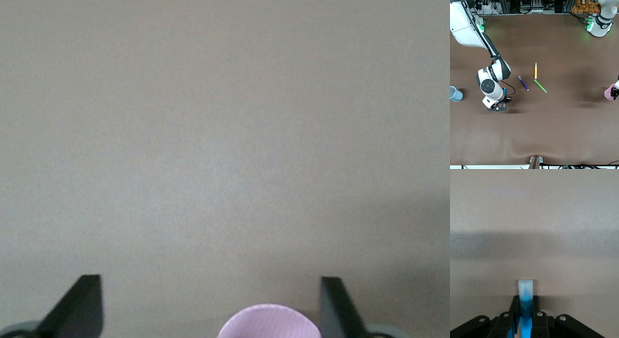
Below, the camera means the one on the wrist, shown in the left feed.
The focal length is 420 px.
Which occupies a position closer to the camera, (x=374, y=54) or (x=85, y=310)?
(x=85, y=310)

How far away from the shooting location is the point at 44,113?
35.4cm

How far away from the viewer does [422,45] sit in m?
0.280

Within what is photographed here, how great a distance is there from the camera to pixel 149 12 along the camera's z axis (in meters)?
0.336

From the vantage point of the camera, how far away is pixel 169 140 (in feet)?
1.059

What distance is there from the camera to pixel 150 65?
0.332 meters

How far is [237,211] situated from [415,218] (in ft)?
0.395

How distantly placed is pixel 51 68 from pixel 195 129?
0.141 m

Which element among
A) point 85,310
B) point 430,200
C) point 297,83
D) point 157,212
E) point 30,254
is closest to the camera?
point 85,310

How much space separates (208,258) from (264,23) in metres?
0.177

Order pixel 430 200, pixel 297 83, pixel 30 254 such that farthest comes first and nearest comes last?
1. pixel 30 254
2. pixel 297 83
3. pixel 430 200

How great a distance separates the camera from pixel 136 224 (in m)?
0.325

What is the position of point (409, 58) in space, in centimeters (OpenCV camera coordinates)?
(12.7, -7.6, 28.2)

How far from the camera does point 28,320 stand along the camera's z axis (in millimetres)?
342

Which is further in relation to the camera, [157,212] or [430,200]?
[157,212]

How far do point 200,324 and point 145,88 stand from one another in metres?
0.182

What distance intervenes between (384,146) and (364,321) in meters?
0.116

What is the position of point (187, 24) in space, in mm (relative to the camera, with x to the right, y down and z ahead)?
(-30, -113, 327)

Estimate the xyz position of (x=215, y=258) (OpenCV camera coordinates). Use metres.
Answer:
(-0.007, 0.063, 0.307)

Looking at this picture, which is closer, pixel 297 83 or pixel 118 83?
pixel 297 83

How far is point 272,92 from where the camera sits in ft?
1.000

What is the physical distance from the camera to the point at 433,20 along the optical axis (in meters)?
0.279

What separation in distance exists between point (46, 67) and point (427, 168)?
309 millimetres
